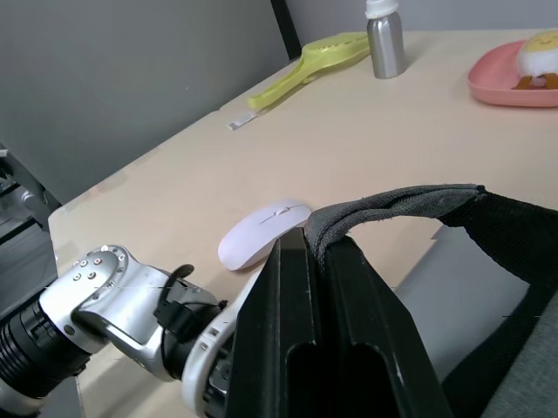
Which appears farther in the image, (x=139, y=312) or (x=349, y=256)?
(x=139, y=312)

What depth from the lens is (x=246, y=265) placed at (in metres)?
0.329

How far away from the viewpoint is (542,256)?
10.6 centimetres

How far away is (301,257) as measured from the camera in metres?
0.075

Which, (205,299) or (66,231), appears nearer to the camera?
(205,299)

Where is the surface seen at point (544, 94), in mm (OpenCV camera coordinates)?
(286, -121, 362)

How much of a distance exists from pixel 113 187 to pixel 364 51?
0.519m

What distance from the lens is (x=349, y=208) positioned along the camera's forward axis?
3.32 inches

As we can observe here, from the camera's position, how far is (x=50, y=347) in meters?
0.223

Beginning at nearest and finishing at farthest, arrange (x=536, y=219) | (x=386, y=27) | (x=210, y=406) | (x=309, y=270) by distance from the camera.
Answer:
(x=309, y=270), (x=536, y=219), (x=210, y=406), (x=386, y=27)

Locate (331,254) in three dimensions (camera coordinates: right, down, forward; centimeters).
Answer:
(1.2, 1.0, 7.5)

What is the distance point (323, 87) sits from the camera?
2.014 feet

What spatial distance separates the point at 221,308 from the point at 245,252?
0.109m

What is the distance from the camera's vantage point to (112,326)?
0.214 meters

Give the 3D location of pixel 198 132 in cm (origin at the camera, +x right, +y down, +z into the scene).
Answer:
(-15.3, -14.2, 65.5)

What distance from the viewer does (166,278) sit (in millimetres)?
227

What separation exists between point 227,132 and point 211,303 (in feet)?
1.422

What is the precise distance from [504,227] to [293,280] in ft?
0.251

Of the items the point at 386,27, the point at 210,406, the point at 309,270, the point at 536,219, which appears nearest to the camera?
the point at 309,270

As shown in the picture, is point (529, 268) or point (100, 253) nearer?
point (529, 268)

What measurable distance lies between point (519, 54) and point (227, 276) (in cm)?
43.6

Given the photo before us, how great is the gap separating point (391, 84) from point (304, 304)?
21.32 inches

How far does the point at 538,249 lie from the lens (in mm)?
105
